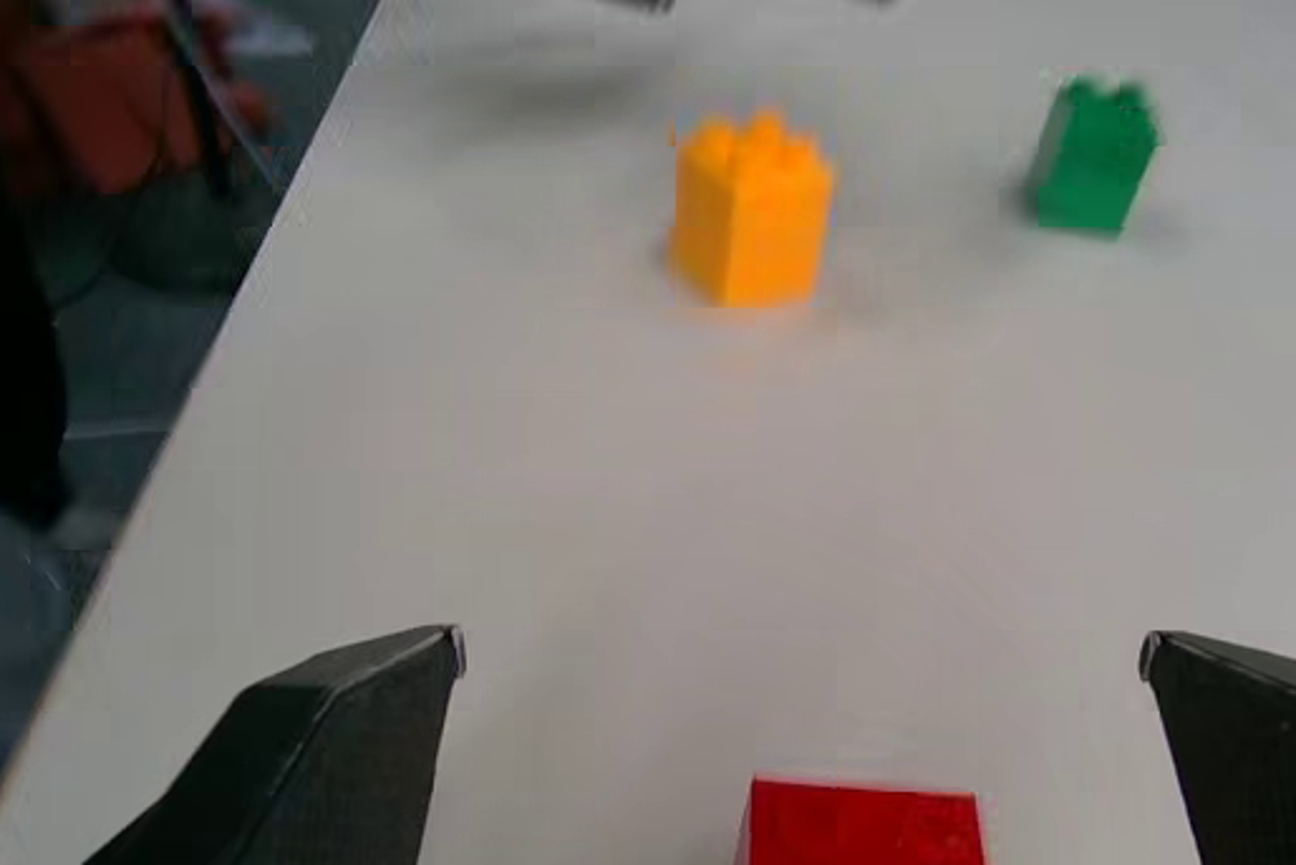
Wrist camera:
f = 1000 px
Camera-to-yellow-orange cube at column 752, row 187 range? It's 25.3 cm away.
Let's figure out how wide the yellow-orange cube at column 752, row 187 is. Roughly 4.2 cm.
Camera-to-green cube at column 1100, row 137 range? Estimated at 32.0 cm.
